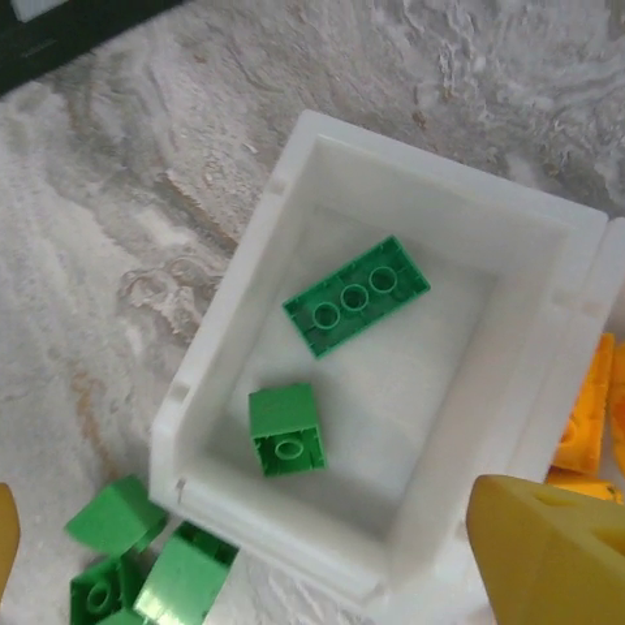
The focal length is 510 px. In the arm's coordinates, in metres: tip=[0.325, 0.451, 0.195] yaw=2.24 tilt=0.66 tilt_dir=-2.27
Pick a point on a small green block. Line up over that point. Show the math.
Small green block: pixel (382, 280)
Spot straight below the gripper: (292, 452)
Error right in the image ≈ 0.047 m
Error up in the image ≈ 0.080 m
Image right, in the arm's axes = (cos(yaw), sin(yaw)) = (cos(2.24), sin(2.24)) = (-0.620, 0.784)
Image up, in the arm's axes = (-sin(yaw), cos(yaw)) = (-0.784, -0.620)
Move = error right × image right + error up × image up = 0.047 × (-0.620, 0.784) + 0.080 × (-0.784, -0.620) = (-0.092, -0.013) m
Goal = tip + move = (0.325, 0.451) + (-0.092, -0.013) = (0.233, 0.438) m
Distance to move = √((-0.092)² + (-0.013)²) = 0.093 m
Lined up to begin with (within 0.02 m)? 0.093 ≥ 0.02, so no
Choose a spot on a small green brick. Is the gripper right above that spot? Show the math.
Small green brick: pixel (188, 576)
Spot straight below the gripper: (292, 452)
Error right in the image ≈ -0.049 m
Error up in the image ≈ -0.053 m
Image right, in the arm's axes = (cos(yaw), sin(yaw)) = (cos(2.24), sin(2.24)) = (-0.620, 0.784)
Image up, in the arm's axes = (-sin(yaw), cos(yaw)) = (-0.784, -0.620)
Move = error right × image right + error up × image up = -0.049 × (-0.620, 0.784) + (-0.053) × (-0.784, -0.620) = (0.072, -0.006) m
Goal = tip + move = (0.325, 0.451) + (0.072, -0.006) = (0.397, 0.445) m
Distance to move = √(0.072² + (-0.006)²) = 0.072 m
Lined up (within 0.02 m)? 0.072 ≥ 0.02, so no
